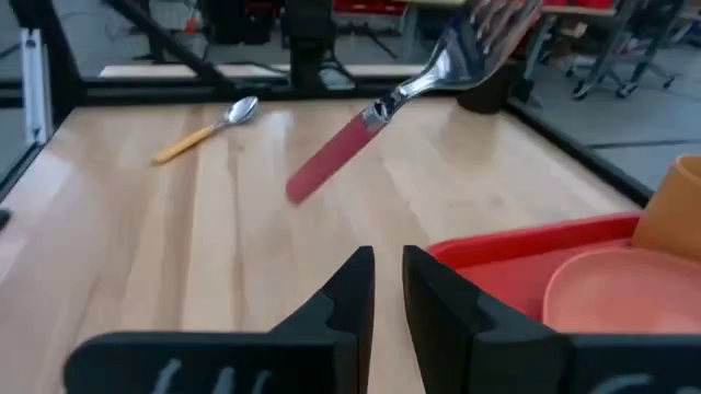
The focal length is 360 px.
farther from viewpoint the spot at (527, 210) vs the spot at (91, 112)	the spot at (91, 112)
depth to the spot at (433, 195)	42.0 cm
far object the spot at (628, 34) vs the spot at (313, 242)	the spot at (628, 34)
